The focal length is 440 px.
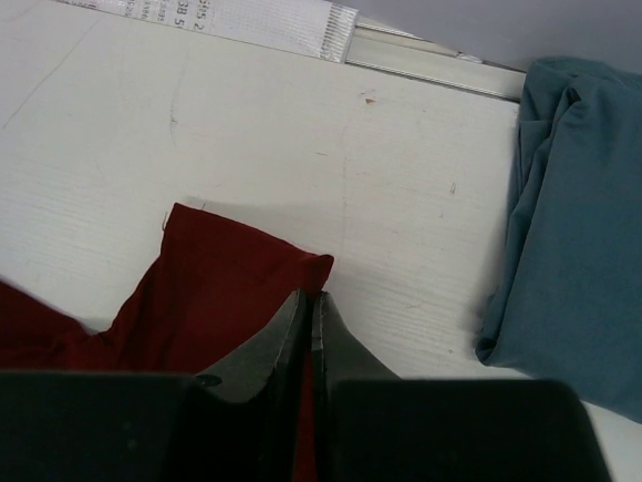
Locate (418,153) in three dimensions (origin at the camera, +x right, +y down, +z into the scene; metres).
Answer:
(0.065, -0.058, 0.287)

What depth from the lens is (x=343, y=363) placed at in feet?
0.28

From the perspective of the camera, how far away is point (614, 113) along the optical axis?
9.72 inches

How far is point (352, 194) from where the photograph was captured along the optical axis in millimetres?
285

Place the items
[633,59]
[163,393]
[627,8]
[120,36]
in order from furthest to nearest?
1. [120,36]
2. [633,59]
3. [627,8]
4. [163,393]

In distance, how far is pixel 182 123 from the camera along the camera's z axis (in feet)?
0.98

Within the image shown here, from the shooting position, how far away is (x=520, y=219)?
0.25 metres

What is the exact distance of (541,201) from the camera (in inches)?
9.60

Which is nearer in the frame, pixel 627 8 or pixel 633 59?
pixel 627 8

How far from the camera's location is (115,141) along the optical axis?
0.30 meters

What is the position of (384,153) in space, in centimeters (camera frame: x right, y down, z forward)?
(4.2, -5.8, 28.8)

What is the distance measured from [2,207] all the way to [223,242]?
15.8 centimetres

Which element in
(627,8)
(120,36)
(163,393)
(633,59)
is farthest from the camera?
(120,36)

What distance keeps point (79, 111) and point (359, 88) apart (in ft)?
0.64

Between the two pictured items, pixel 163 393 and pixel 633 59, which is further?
pixel 633 59

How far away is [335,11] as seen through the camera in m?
0.31

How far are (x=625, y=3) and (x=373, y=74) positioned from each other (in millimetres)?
144

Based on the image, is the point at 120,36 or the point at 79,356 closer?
the point at 79,356

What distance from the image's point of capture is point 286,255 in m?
0.27

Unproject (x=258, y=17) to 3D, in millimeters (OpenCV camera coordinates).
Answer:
(-45, -161, 316)

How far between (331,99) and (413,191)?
0.275ft

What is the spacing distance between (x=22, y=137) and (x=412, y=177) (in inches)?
10.60
